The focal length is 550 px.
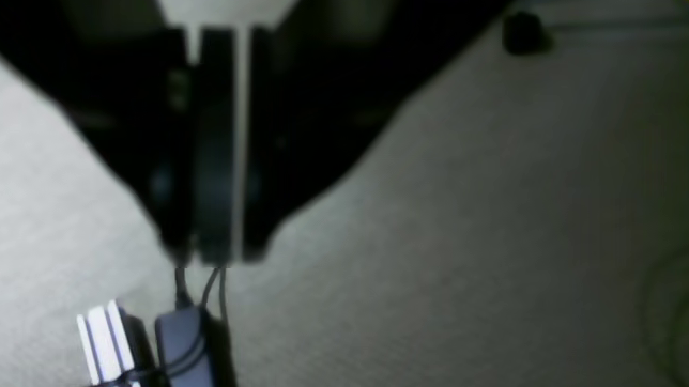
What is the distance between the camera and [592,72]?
1052mm

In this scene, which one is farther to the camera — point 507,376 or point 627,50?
point 627,50

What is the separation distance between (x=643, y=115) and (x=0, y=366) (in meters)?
1.08

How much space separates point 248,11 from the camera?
48.85 inches

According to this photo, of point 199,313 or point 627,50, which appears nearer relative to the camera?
point 199,313

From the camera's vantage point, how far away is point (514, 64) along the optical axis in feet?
3.52

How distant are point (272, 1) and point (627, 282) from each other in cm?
86.4

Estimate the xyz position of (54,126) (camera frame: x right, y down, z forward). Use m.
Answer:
(-0.608, -0.138, 1.070)

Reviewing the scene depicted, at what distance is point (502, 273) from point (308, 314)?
10.78 inches

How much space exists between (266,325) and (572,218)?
464 mm

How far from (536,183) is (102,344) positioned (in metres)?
0.69

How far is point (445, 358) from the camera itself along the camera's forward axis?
781 mm

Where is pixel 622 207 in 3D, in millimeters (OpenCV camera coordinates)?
(378, 19, 904)

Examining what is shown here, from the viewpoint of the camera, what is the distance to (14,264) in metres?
0.90

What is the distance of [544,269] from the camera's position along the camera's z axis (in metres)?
0.85

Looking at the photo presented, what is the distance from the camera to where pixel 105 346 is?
2.480 feet

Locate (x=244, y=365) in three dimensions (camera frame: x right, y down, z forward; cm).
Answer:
(-13.7, 24.6, 77.2)

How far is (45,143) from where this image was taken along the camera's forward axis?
104.7 cm

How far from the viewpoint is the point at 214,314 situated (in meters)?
0.81

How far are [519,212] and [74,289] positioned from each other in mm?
718
